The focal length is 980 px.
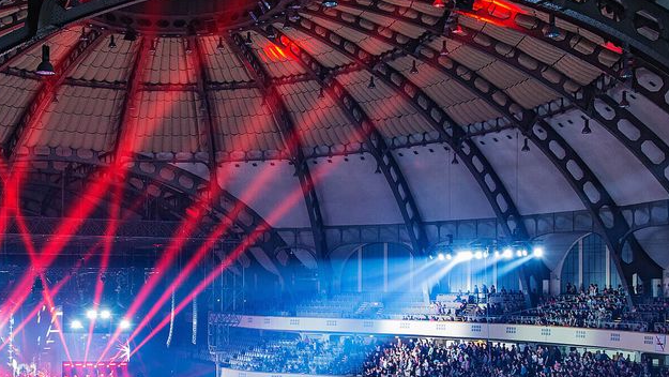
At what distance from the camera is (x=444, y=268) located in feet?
155

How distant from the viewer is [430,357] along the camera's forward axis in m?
42.4

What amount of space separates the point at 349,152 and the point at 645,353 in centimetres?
1447

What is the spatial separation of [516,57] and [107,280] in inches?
1161

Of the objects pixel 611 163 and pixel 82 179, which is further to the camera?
pixel 82 179

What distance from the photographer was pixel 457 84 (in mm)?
34911

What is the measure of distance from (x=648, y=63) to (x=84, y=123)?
24375 mm

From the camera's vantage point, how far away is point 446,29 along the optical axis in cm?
2891

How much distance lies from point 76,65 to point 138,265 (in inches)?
713

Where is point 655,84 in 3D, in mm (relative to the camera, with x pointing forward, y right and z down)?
(28086, 8926, -2871)

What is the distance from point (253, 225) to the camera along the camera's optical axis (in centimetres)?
5049

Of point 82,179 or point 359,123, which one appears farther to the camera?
point 82,179

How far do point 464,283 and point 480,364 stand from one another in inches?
288

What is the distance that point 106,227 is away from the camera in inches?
1909

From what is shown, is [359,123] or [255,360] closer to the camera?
[359,123]

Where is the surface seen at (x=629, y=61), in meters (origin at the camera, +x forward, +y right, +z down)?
(25.93, 7.57, -3.23)

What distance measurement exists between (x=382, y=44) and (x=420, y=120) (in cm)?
618

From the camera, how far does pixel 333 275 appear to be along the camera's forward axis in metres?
50.8

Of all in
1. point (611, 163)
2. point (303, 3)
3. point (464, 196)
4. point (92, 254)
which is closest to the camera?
point (303, 3)

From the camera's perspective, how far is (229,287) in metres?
53.3

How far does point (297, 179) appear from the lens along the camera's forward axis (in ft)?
150

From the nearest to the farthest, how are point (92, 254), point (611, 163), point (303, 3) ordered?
point (303, 3) → point (611, 163) → point (92, 254)

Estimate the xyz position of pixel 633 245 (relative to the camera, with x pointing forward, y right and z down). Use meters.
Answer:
(37.64, 11.29, 2.20)
